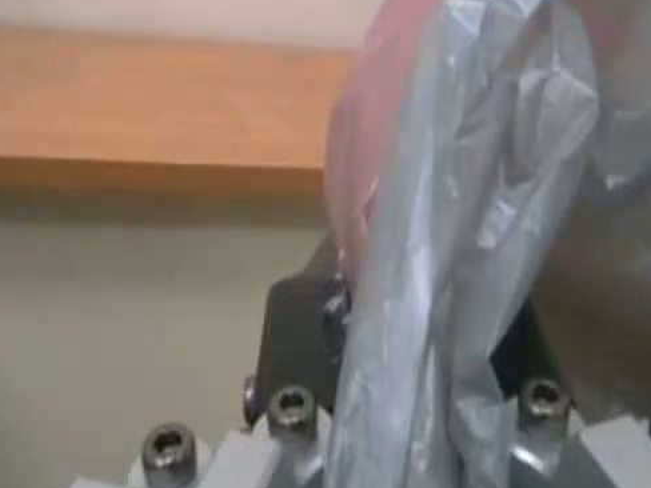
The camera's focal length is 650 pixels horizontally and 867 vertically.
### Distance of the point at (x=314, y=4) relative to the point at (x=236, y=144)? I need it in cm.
33.0 cm

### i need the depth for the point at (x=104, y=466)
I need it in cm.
39.4 cm

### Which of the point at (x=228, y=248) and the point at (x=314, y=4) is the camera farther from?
the point at (x=314, y=4)

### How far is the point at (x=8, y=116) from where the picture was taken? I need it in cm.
35.8 cm

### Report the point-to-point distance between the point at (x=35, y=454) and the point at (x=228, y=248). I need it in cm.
14.8 cm

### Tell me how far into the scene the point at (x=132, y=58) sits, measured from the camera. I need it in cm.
51.9 cm

